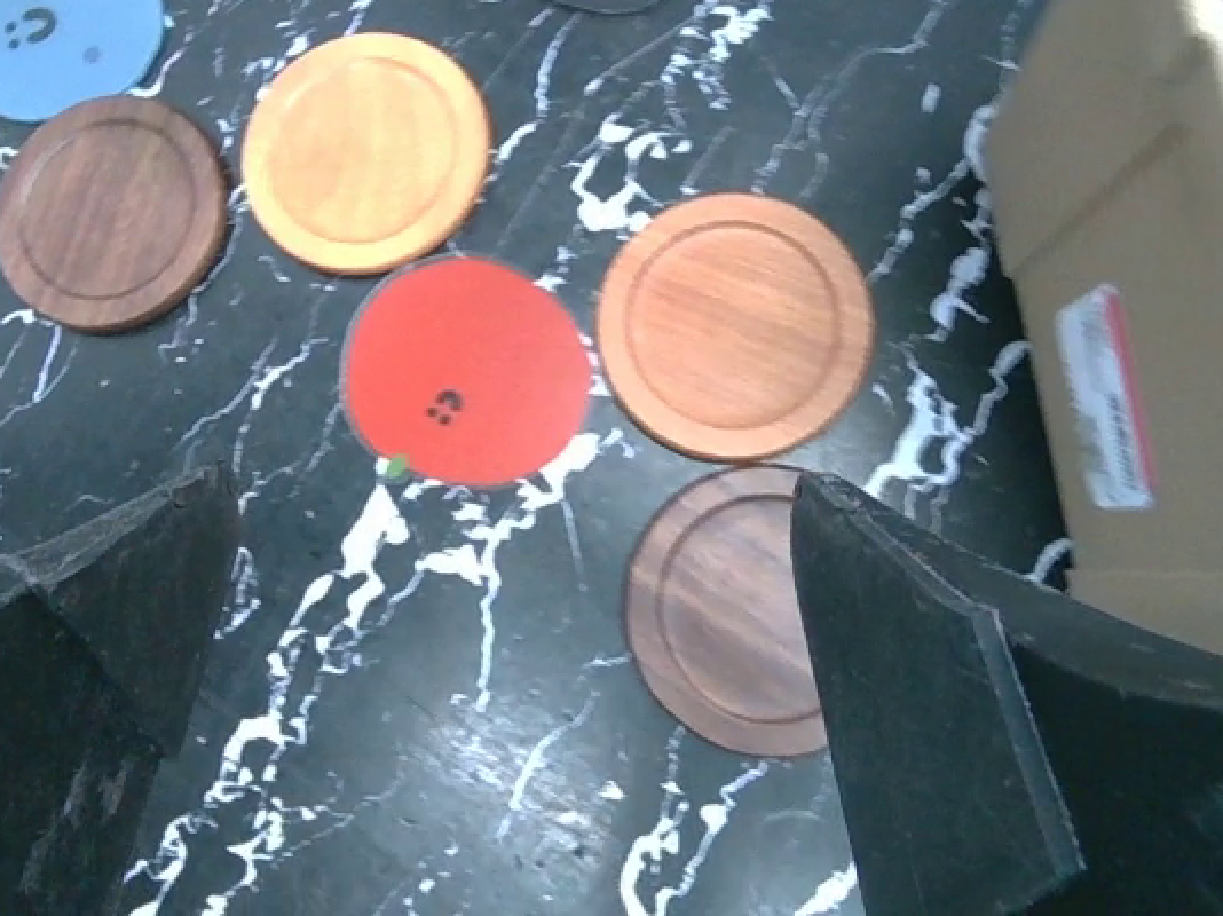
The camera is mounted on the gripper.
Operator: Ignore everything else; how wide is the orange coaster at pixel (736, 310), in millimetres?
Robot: The width across the orange coaster at pixel (736, 310) works out to 89 mm.
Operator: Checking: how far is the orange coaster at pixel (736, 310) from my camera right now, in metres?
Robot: The camera is separated from the orange coaster at pixel (736, 310) by 0.326 m.
